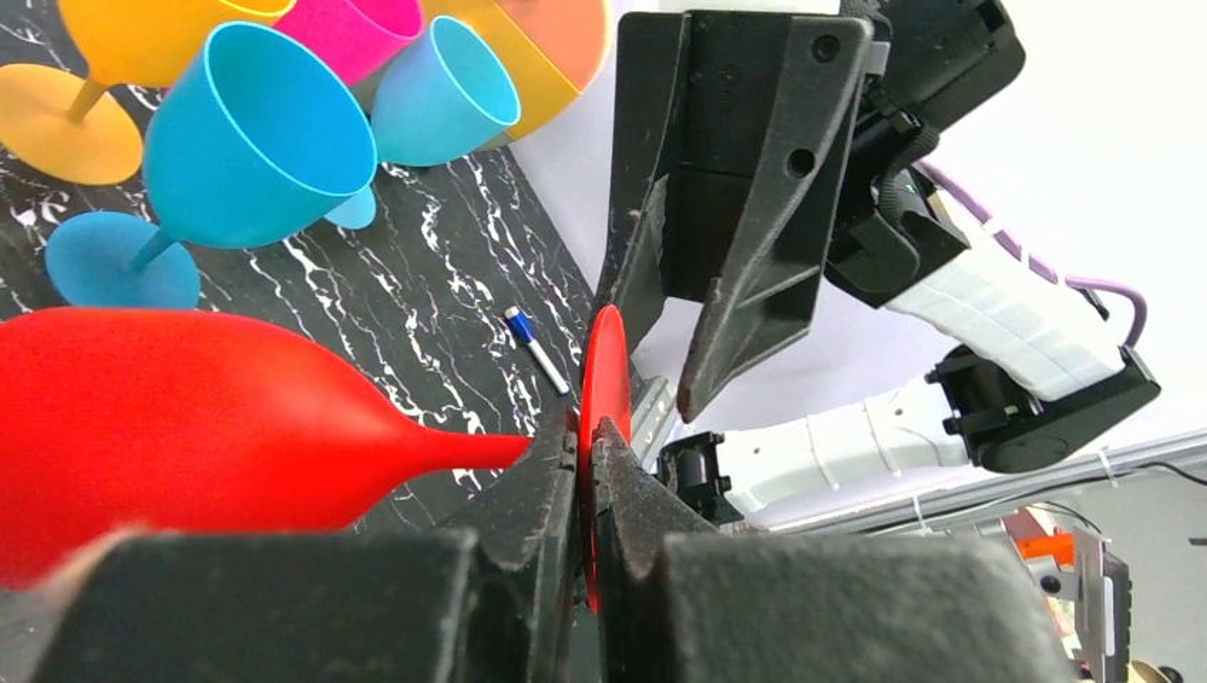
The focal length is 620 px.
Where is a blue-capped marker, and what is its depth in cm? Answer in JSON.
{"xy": [517, 320], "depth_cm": 63.3}
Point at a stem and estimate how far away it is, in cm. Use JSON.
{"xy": [94, 88], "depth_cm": 32.4}
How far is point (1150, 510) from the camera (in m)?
2.240
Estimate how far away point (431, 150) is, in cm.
44.0
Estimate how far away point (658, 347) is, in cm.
87.5
